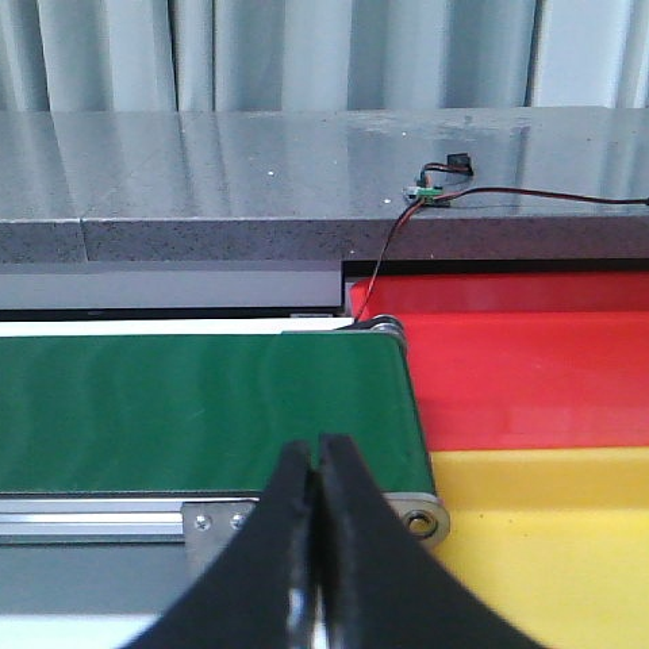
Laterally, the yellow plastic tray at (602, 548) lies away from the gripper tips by 14 centimeters to the right.
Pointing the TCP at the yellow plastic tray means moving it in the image down.
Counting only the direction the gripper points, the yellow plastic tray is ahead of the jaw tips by 18 centimeters.
